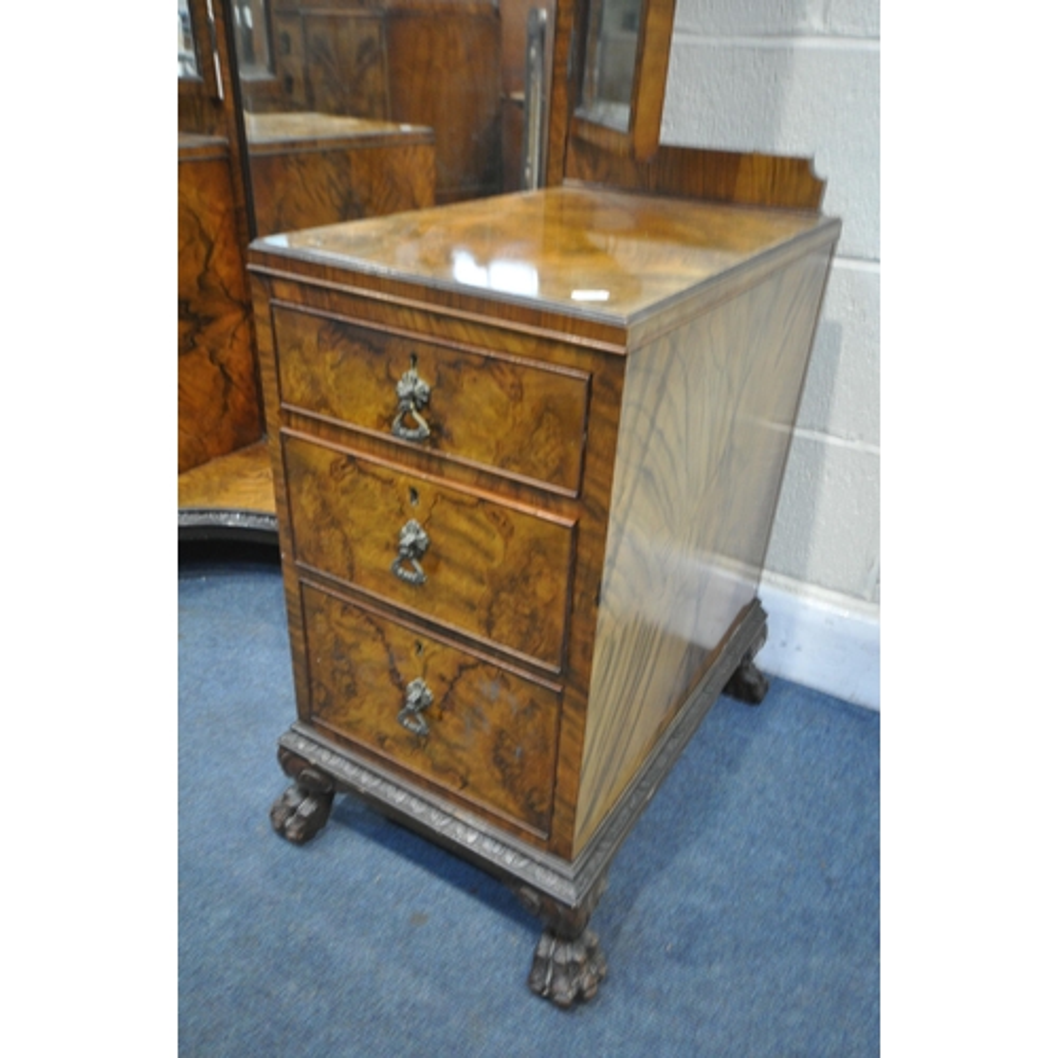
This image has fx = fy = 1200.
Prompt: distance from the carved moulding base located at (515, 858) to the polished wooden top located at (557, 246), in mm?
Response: 645 millimetres

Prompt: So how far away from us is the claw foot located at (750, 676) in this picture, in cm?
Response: 177.0 centimetres

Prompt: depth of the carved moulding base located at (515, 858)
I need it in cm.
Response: 129.5 centimetres

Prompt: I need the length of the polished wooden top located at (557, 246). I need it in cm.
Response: 57.8 centimetres

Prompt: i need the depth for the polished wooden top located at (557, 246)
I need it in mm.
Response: 1215 millimetres

